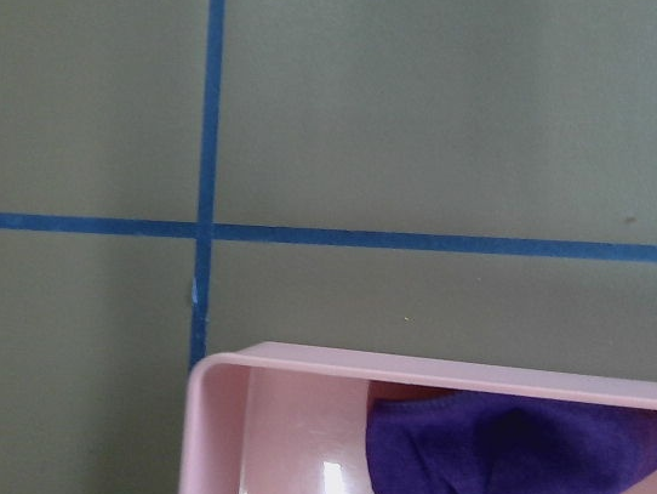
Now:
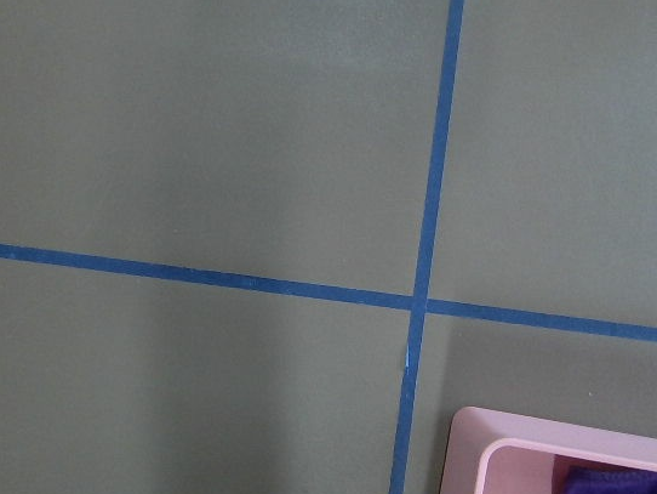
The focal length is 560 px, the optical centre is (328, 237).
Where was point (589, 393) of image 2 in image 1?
[405, 318]
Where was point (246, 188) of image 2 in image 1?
[5, 117]
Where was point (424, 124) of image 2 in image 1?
[197, 27]
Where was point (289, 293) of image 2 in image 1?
[58, 229]
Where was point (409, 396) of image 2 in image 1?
[199, 335]
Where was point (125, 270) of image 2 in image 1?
out of view
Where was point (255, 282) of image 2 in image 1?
[20, 220]
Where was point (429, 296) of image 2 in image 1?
[215, 221]
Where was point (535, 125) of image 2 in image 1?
[321, 18]
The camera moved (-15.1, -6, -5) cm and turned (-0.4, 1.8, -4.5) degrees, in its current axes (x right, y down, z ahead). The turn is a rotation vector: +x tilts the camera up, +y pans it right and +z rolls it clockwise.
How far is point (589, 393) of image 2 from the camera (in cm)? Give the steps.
Same point in image 1: (405, 318)
Lens distortion: small
Without the rotation = (405, 318) rotated by (0.4, -1.8, 4.5) degrees = (381, 319)
Shift in x = 381 - 589 = -208 px
Pixels from centre = 381 - 328 = 53 px
Depth = (focal length · move right - pixels from centre · move ahead) / shift = (560 · (-15.1) - 53 · (-5)) / (-208) = (-8456 - (-265)) / (-208) = -8191 / (-208) = 39.4 cm
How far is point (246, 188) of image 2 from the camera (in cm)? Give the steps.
Same point in image 1: (5, 117)
Lens distortion: small
Without the rotation = (5, 117) rotated by (0.4, -1.8, 4.5) degrees = (-9, 84)
Shift in x = -9 - 246 = -255 px
Pixels from centre = -9 - 328 = -337 px
Depth = (focal length · move right - pixels from centre · move ahead) / shift = (560 · (-15.1) - (-337) · (-5)) / (-255) = (-8456 - 1685) / (-255) = -10141 / (-255) = 39.8 cm
